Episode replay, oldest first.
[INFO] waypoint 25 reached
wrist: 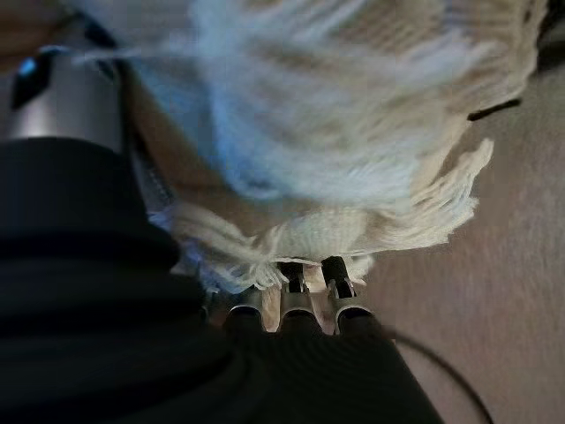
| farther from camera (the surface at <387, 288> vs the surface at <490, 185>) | the surface at <387, 288> |
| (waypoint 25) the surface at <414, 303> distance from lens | 33.9 centimeters |
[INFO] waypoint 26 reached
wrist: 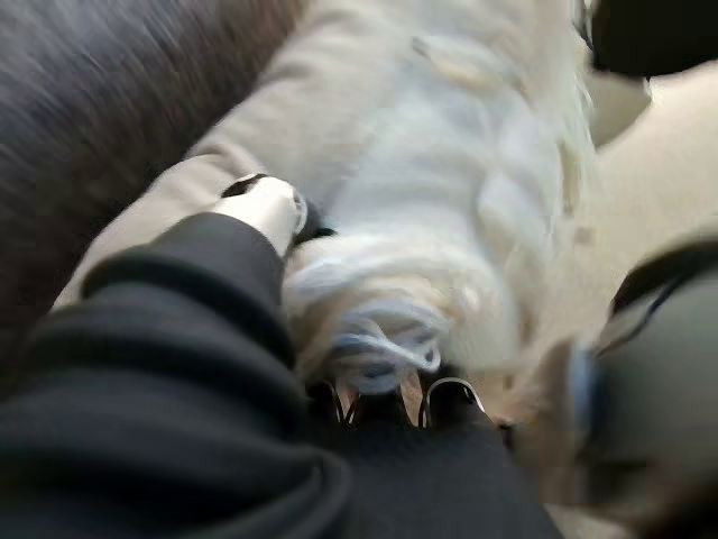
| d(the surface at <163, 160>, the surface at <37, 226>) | 4.9 centimeters |
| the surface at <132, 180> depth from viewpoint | 12.7 centimeters |
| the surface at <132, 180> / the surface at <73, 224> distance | 2.6 centimeters |
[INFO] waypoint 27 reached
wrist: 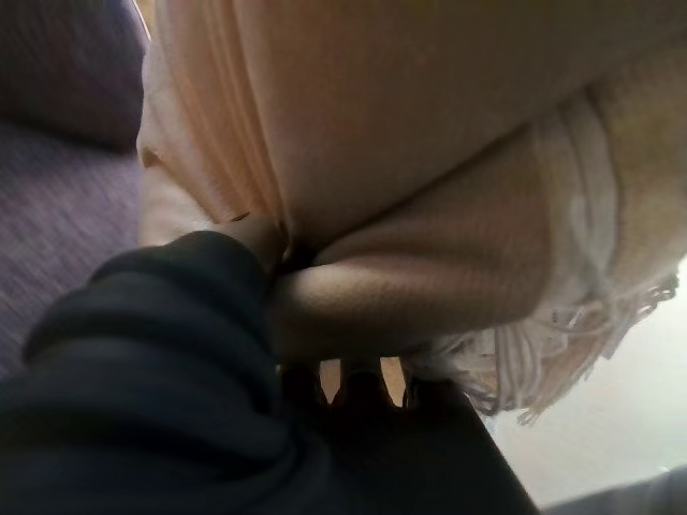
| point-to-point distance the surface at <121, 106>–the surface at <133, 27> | 9.3 centimeters |
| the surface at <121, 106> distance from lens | 39.8 centimeters |
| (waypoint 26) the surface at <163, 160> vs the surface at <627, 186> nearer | the surface at <163, 160> |
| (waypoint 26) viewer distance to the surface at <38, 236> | 10.8 centimeters |
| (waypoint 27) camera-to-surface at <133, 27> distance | 34.6 centimeters |
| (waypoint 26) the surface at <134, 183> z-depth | 12.7 centimeters |
